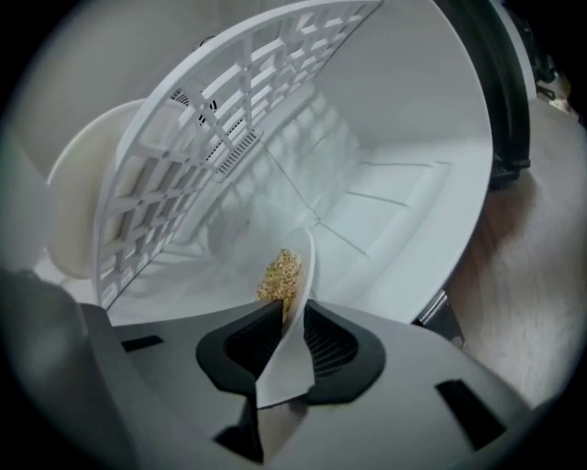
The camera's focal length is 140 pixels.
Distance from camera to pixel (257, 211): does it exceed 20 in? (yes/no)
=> No.
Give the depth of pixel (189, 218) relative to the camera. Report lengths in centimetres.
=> 19 cm.
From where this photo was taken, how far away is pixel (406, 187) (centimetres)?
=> 12 cm.
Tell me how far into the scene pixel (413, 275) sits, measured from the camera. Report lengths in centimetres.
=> 8 cm.
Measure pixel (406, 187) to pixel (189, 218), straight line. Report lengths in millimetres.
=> 301 mm.
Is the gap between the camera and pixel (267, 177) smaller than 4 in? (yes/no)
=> No.
